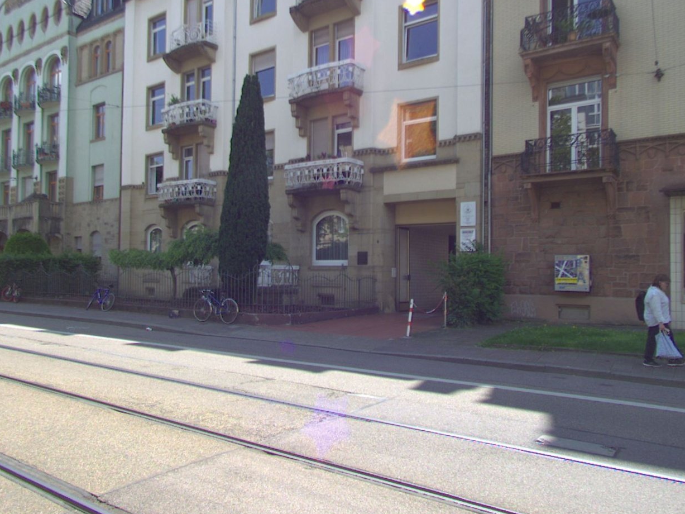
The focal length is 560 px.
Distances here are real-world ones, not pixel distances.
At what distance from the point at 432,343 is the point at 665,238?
24.5 ft

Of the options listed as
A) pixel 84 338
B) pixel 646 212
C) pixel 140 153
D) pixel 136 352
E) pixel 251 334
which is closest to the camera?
pixel 136 352

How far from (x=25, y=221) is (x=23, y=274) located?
25.5 ft

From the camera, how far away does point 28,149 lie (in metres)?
35.4

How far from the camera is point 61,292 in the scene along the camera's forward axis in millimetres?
26055

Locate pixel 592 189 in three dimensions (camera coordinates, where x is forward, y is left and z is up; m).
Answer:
(16.49, -7.12, 1.89)

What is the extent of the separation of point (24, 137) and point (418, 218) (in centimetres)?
2863

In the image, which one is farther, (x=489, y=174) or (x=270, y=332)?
(x=489, y=174)

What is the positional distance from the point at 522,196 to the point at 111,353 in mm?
12736

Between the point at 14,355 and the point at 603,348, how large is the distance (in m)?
11.0

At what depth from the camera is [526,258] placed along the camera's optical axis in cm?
1736

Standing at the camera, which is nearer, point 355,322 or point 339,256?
point 355,322

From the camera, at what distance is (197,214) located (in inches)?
951

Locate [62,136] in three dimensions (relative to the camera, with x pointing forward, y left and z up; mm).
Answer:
(31782, 16517, 6915)

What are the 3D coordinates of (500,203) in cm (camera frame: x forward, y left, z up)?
(1789, -493, 163)

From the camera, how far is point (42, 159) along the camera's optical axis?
32101 mm

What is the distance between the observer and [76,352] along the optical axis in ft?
34.9

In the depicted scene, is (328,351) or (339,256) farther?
(339,256)

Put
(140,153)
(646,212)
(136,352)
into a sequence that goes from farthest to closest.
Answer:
(140,153), (646,212), (136,352)

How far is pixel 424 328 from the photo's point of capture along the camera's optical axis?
1550cm

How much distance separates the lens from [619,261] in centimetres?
1606

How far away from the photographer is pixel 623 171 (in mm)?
16084

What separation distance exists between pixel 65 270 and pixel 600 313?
907 inches
